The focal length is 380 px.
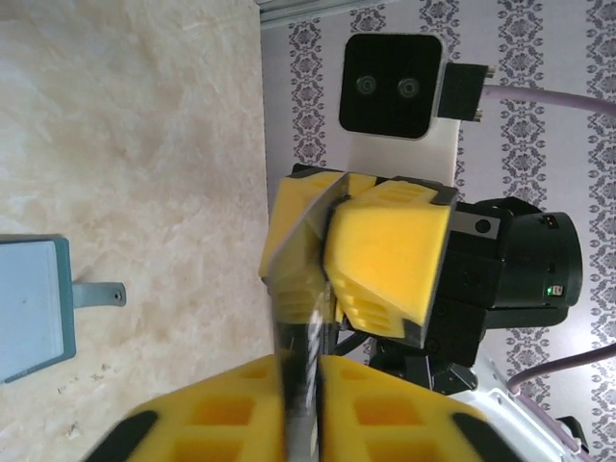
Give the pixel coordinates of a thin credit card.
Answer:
(290, 332)

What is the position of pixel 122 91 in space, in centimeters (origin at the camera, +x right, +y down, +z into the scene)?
(-18.9, -15.0, 39.6)

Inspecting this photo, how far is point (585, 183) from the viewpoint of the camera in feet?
2.080

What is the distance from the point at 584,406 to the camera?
2.113 ft

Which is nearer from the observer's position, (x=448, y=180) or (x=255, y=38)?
(x=448, y=180)

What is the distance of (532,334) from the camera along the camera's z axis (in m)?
0.661

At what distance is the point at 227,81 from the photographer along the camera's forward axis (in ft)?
2.020

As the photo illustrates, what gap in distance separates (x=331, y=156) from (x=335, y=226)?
2.333 ft

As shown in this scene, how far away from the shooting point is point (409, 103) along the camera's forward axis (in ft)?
0.532

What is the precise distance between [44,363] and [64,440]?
0.242 feet

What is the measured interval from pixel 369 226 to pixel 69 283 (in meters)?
0.317

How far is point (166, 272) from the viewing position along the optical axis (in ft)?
1.502

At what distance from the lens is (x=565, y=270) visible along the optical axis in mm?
206

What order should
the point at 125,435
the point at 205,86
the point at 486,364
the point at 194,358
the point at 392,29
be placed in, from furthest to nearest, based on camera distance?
1. the point at 392,29
2. the point at 205,86
3. the point at 194,358
4. the point at 486,364
5. the point at 125,435

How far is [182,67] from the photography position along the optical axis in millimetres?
499

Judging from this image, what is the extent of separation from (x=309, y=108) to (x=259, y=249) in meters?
0.321

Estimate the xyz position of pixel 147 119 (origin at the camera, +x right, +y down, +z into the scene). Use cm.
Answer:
(-17.7, -13.1, 43.2)

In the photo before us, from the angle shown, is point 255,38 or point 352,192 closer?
point 352,192
